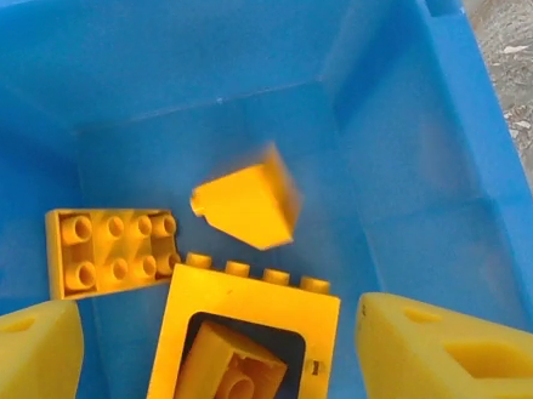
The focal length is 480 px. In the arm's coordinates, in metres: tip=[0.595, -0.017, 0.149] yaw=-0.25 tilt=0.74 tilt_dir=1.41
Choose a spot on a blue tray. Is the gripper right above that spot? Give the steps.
Blue tray: pixel (187, 6)
Spot straight below the gripper: (238, 302)
Gap right in the image: about -0.009 m
Gap up in the image: about 0.089 m
Image right, in the arm's axes = (cos(yaw), sin(yaw)) = (cos(-0.25), sin(-0.25)) = (0.969, -0.247)
Image up, in the arm's axes = (-sin(yaw), cos(yaw)) = (0.247, 0.969)
Move = gap right * image right + gap up * image up = -0.009 * (0.969, -0.247) + 0.089 * (0.247, 0.969) = (0.013, 0.088) m
Target = tip + move = (0.595, -0.017) + (0.013, 0.088) = (0.608, 0.071) m
Length of the move = sqrt(0.013^2 + 0.088^2) = 0.089 m
Lined up (within 0.02 m)? 0.089 >= 0.02, so no
